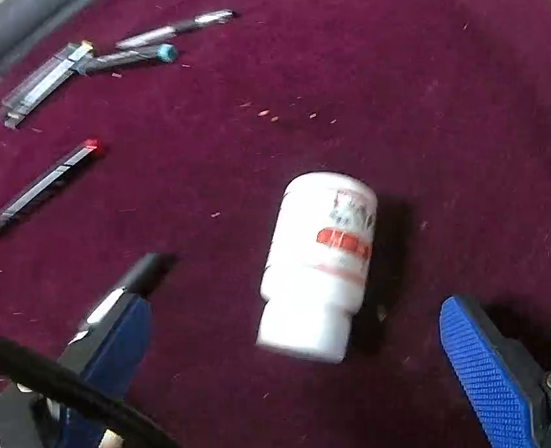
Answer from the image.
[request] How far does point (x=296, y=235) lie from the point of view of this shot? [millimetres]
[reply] Roughly 141 millimetres
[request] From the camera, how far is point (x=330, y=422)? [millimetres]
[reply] Roughly 135 millimetres
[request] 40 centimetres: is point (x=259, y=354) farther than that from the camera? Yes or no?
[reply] No
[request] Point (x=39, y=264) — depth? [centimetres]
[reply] Roughly 26.2 centimetres
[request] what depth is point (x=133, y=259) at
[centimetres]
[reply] Roughly 21.9 centimetres
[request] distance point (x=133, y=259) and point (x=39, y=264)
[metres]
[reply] Roughly 0.104 metres
